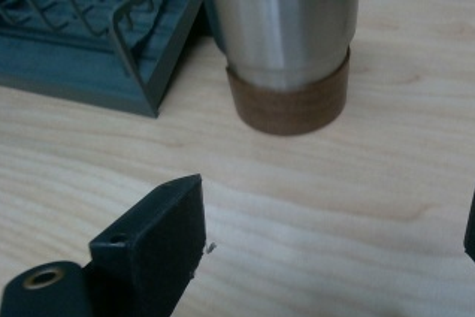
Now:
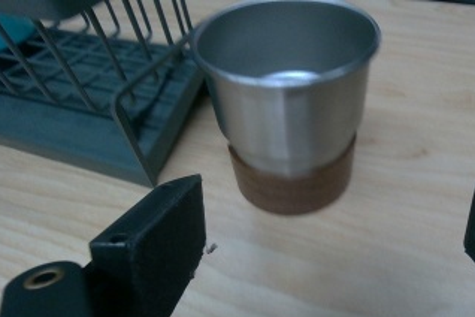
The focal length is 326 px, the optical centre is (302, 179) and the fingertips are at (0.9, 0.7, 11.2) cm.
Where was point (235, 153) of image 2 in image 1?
[233, 72]
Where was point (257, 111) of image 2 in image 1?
[254, 14]
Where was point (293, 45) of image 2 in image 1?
out of view
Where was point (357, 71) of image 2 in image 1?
out of view
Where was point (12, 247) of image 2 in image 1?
[24, 172]
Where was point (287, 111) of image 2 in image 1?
[281, 11]
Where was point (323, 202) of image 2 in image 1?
[320, 123]
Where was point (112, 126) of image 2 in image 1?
[110, 58]
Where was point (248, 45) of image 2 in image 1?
out of view
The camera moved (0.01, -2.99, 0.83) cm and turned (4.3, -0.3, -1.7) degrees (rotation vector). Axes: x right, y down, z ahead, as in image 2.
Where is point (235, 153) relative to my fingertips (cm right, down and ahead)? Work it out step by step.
Match in image 1: (233, 72)
Lens distortion: small
Without the rotation = (233, 72) rotated by (-4.3, 0.3, 1.7) degrees = (239, 97)
Shift in y = 97 - 153 = -56 px
Pixels from centre = 97 - 179 = -82 px
Depth = (focal length · move down - pixels from centre · move ahead) / shift = (326 · (-2.99) - (-82) · 0.83) / (-56) = (-974.74 - (-68.06)) / (-56) = -906.68 / (-56) = 16.2 cm
Right of the camera = (x - centre x) · depth / focal length = (235 - 302) · 16.2 / 326 = -3.3 cm
Down from the camera = (y - centre y) · depth / focal length = (153 - 179) · 16.2 / 326 = -1.3 cm
Offset = (right, down, depth) - fingertips = (-3.3, -1.3, 16.2) - (0.9, 0.7, 11.2) = (-4.2, -2.0, 5.0) cm
Between the fingers? no
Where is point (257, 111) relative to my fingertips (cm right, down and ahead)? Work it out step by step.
Match in image 1: (254, 14)
Lens distortion: small
Without the rotation = (254, 14) rotated by (-4.3, 0.3, 1.7) degrees = (262, 43)
Shift in y = 43 - 111 = -68 px
Pixels from centre = 43 - 179 = -136 px
Depth = (focal length · move down - pixels from centre · move ahead) / shift = (326 · (-2.99) - (-136) · 0.83) / (-68) = (-974.74 - (-112.88)) / (-68) = -861.86 / (-68) = 12.7 cm
Right of the camera = (x - centre x) · depth / focal length = (257 - 302) · 12.7 / 326 = -1.8 cm
Down from the camera = (y - centre y) · depth / focal length = (111 - 179) · 12.7 / 326 = -2.6 cm
Offset = (right, down, depth) - fingertips = (-1.8, -2.6, 12.7) - (0.9, 0.7, 11.2) = (-2.7, -3.3, 1.5) cm
Between the fingers? no
